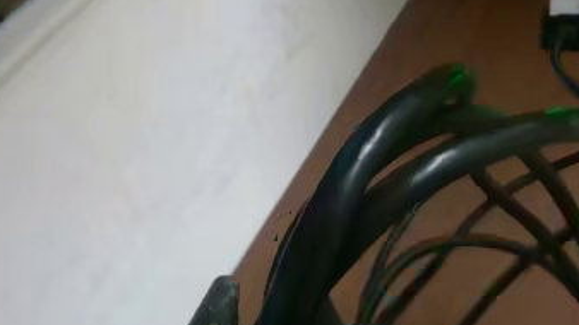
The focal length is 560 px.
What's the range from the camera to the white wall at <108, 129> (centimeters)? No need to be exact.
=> Estimated at 56 centimeters.
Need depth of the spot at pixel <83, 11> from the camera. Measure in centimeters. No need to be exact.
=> Close to 52 centimeters.
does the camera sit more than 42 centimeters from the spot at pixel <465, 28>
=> Yep.
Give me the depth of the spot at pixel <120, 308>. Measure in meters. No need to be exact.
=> I'd say 0.60 meters.
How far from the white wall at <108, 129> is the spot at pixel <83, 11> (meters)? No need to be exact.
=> Best guess: 0.12 meters.
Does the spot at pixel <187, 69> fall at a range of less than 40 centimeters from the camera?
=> Nope.
